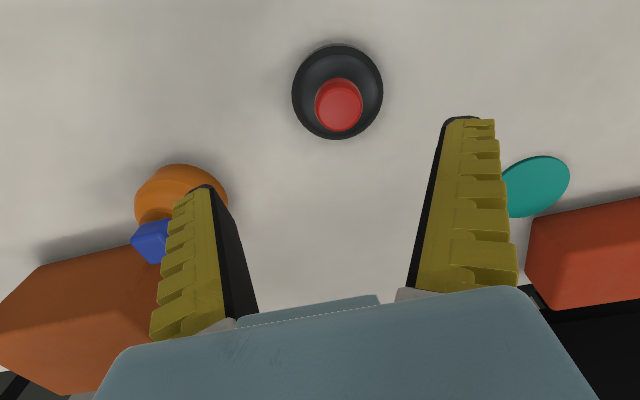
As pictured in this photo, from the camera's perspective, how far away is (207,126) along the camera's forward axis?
13.77 inches

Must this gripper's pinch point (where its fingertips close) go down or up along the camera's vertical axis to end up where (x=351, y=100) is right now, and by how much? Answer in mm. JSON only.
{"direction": "up", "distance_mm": 83}

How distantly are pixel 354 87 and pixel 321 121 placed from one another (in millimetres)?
44

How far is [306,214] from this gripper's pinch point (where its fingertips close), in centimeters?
29.1

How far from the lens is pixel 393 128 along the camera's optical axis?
1.147 ft

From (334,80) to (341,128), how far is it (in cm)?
4.5

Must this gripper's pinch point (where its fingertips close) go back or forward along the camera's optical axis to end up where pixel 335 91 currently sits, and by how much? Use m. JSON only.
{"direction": "forward", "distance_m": 0.126}

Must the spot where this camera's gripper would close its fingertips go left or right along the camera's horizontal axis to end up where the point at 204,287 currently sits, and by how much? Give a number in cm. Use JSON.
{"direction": "left", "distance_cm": 3.6}

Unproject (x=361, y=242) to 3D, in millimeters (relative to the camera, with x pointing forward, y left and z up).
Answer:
(461, -67, -68)

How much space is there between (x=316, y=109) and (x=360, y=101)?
0.04 m

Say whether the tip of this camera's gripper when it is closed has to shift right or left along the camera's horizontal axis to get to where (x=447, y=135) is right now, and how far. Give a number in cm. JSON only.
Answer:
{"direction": "right", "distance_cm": 4.6}

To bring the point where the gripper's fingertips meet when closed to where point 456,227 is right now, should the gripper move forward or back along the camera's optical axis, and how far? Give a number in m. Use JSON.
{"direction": "back", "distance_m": 0.068}

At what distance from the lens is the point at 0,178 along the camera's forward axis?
0.40 metres

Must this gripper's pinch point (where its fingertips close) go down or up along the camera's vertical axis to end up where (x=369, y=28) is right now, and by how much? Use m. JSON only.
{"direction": "up", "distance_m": 0.162}

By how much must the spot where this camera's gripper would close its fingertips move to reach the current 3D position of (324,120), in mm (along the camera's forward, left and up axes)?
(142, -1, 68)

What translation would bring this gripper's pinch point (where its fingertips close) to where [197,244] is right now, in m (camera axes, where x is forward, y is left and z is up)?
(-0.039, 0.046, -0.026)

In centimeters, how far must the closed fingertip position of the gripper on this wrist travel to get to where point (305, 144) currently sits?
23.1

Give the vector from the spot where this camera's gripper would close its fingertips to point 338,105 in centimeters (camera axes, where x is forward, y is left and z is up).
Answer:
(13.3, -1.4, 7.9)

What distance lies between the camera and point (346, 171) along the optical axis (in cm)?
38.5

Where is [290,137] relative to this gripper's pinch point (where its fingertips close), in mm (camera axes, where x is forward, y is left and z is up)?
(217, 40, 67)
